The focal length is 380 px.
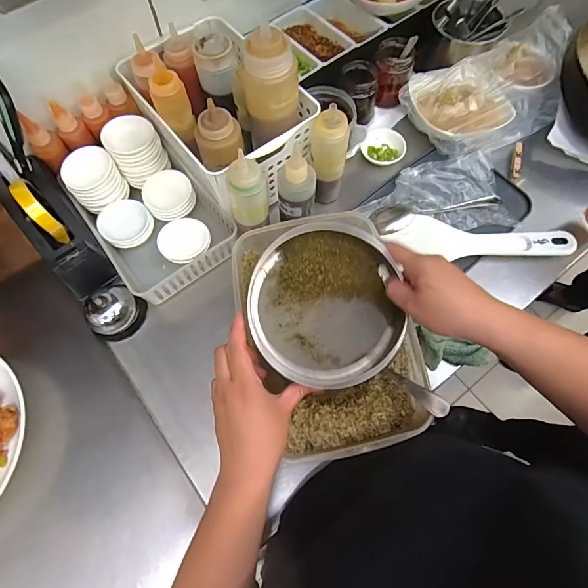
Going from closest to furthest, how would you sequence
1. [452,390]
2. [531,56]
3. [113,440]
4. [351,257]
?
[351,257] < [113,440] < [531,56] < [452,390]

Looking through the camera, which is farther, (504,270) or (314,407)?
(504,270)

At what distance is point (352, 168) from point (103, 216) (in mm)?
403

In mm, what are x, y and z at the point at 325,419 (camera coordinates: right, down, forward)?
(35, 140, 430)

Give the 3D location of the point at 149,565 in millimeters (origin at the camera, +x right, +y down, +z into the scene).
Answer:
(-166, 313, 443)

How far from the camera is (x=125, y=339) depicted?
531mm

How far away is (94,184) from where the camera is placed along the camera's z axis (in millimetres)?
558

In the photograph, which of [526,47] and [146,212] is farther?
[526,47]

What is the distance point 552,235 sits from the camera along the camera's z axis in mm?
550

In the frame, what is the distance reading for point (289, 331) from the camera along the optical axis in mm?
433

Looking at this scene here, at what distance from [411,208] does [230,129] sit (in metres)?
0.290

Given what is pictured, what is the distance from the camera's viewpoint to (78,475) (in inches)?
18.60

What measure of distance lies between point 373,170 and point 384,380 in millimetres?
364

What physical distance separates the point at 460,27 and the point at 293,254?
550mm

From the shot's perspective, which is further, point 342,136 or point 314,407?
point 342,136

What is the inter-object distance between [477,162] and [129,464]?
2.131 feet

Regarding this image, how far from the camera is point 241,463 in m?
0.345

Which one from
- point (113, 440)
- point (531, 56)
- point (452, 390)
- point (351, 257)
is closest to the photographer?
point (351, 257)

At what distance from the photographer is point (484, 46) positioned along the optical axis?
2.113 ft

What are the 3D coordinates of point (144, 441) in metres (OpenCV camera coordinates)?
(-0.190, 0.187, 0.487)

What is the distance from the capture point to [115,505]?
0.465m

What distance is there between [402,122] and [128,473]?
0.658 metres

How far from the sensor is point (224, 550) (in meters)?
0.311
